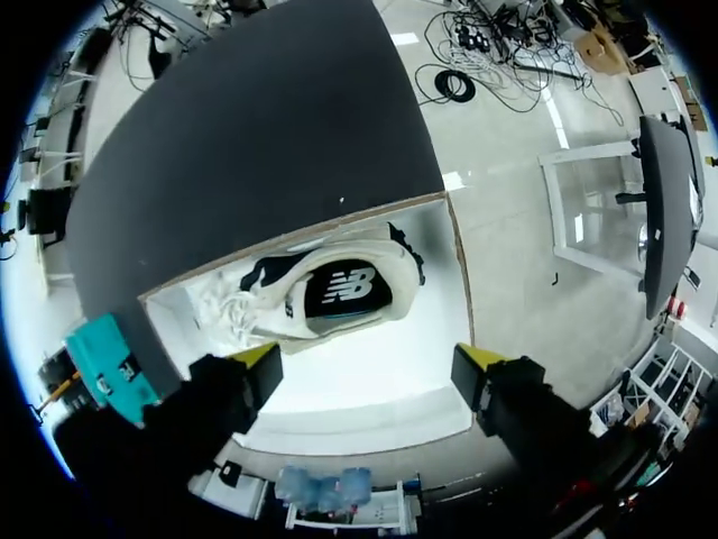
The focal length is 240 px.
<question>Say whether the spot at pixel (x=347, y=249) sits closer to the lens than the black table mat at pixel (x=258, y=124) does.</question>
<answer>Yes.</answer>
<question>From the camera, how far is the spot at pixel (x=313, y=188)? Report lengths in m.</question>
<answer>About 0.264 metres.</answer>
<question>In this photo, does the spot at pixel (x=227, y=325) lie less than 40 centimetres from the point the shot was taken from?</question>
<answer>Yes.</answer>
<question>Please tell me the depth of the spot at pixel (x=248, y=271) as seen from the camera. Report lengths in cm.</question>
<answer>Roughly 22.7 centimetres from the viewpoint.</answer>
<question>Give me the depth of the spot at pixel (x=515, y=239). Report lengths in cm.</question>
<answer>Roughly 103.6 centimetres from the viewpoint.</answer>
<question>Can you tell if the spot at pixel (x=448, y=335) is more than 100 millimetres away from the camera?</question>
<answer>Yes.</answer>
